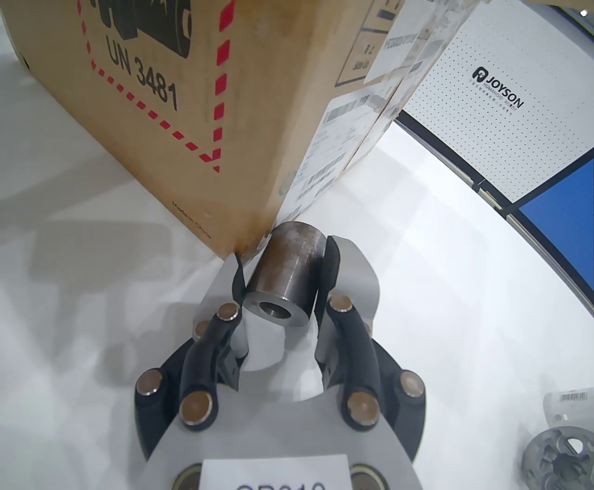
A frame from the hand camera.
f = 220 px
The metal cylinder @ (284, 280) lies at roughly 4 inches from the camera.
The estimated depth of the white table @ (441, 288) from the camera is 8 inches.
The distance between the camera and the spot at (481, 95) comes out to 62 inches.
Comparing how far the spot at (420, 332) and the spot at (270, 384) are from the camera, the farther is the spot at (420, 332).
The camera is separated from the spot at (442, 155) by 76 inches.
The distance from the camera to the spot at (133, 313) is 5 inches.
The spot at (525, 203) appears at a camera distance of 68 inches.
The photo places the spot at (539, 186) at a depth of 63 inches.
